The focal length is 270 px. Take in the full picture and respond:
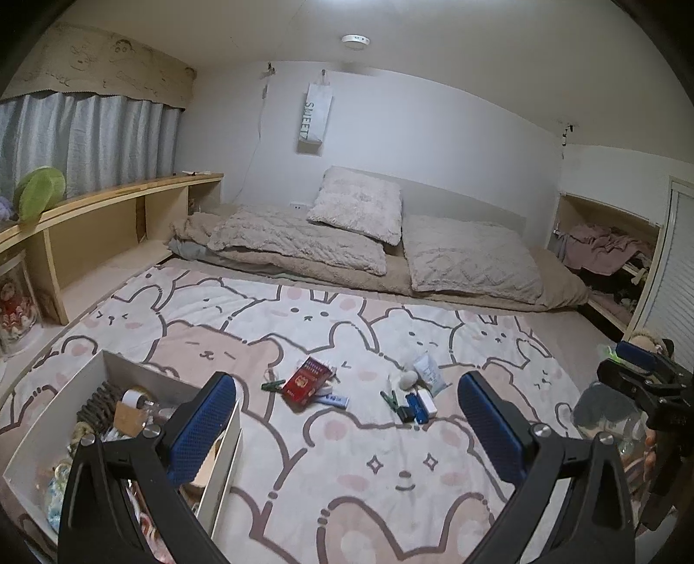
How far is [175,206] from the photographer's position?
0.909 m

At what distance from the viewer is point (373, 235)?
1050 mm

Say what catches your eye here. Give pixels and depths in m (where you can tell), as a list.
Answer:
- green clip [272, 384]: 0.482 m
- bear-and-rabbit blanket [304, 477]: 0.327 m
- white box [65, 404]
- red booklet [309, 381]: 0.465 m

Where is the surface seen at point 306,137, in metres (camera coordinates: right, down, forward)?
(-0.170, -0.714, 1.027)

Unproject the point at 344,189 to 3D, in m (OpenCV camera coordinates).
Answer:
(0.000, -0.454, 1.055)

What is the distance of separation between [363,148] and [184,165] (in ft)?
3.167

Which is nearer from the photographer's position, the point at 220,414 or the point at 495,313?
the point at 220,414

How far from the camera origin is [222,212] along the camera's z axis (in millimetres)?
1050

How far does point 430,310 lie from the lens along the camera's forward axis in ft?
2.809

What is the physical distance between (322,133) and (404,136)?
15.80 inches

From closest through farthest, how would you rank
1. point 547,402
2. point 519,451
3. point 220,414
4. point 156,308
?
1. point 519,451
2. point 220,414
3. point 547,402
4. point 156,308

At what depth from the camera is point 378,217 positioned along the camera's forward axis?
1.045m

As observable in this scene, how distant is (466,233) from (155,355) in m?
1.224

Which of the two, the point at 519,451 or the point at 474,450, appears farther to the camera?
the point at 474,450

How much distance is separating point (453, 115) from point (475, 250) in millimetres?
722

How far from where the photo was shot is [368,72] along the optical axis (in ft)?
3.094

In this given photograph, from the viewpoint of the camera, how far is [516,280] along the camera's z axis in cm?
97.6

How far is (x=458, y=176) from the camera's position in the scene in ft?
3.880
